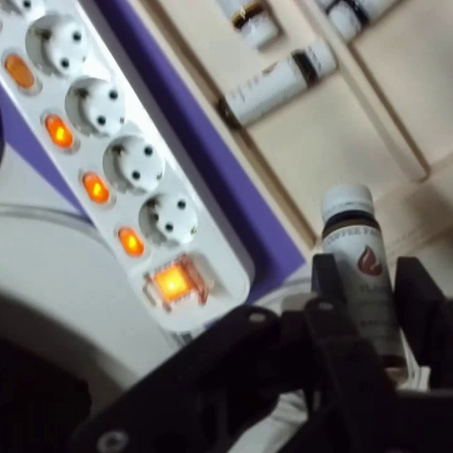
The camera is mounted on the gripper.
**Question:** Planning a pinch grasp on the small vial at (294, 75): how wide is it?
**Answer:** 2.5cm.

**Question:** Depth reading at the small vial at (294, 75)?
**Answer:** 30.2cm.

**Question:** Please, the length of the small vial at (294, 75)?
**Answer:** 8.3cm.

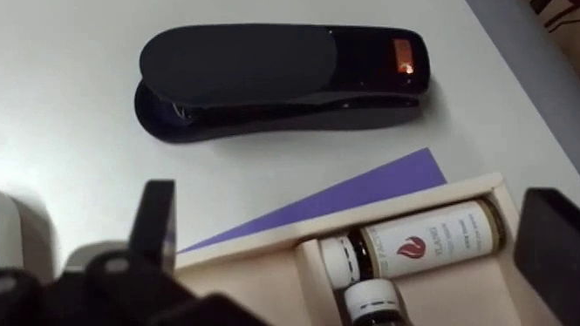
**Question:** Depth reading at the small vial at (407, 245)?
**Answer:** 27.1cm.

